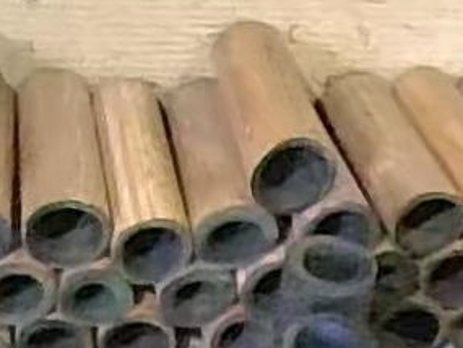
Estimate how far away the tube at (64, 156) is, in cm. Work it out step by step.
Edges: (56, 69), (66, 268)
Physical size: about 14.3 cm
Size in the image = sqrt((66 - 56)^2 + (268 - 69)^2) = 199 px
Focal length: about 1040 px
Depth = focal length * physical size / size in the image = 1040 * 14.3 / 199 = 74.7 cm
